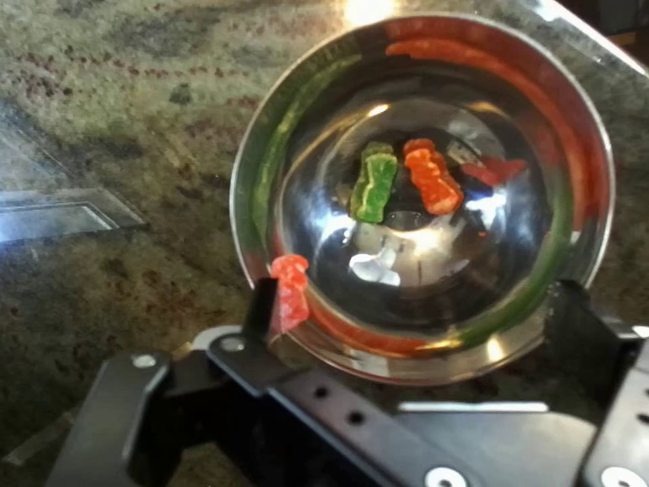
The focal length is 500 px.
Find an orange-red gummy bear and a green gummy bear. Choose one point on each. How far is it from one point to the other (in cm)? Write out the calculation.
Orange-red gummy bear: pixel (433, 177), depth ≈ 20.0 cm
Green gummy bear: pixel (374, 182), depth ≈ 20.3 cm
Gap across the image ≈ 2.3 cm
Depth gap = 20.3 − 20.0 = 0.3 cm
Straight-line distance = √(gap across the image² + depth gap²) = √(2.3² + 0.3²) = 2.3 cm
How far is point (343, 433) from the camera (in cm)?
8.1
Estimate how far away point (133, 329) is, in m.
0.26
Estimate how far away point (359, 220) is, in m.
0.21
